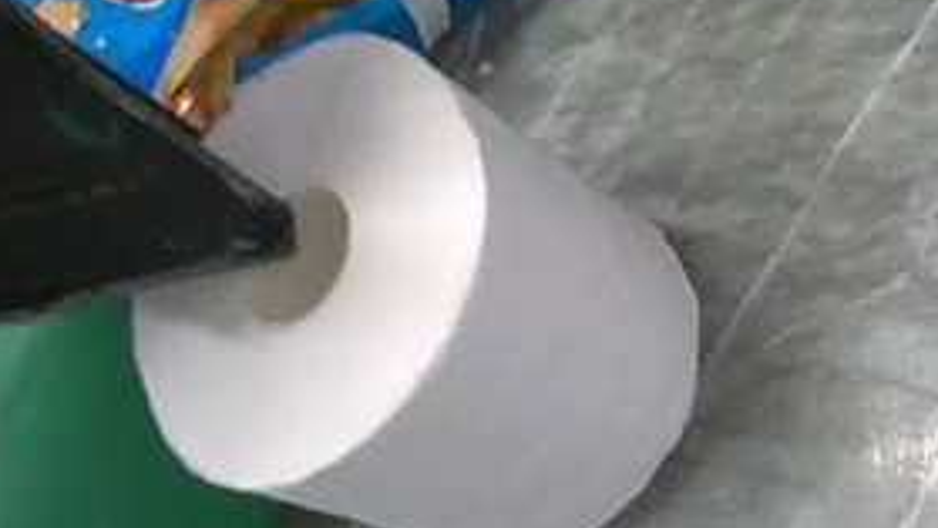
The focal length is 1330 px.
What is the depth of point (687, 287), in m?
0.38
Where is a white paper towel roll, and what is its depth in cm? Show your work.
Location: (462, 374)
Endpoints: (290, 498), (541, 153)
Apparent size = sqrt((541 - 290)^2 + (498 - 153)^2) = 427 px
Real size ≈ 9.8 cm
Distance = focal length * real size / apparent size = 1330 * 9.8 / 427 = 30.5 cm
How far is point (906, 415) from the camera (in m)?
0.35
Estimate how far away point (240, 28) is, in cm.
40.4
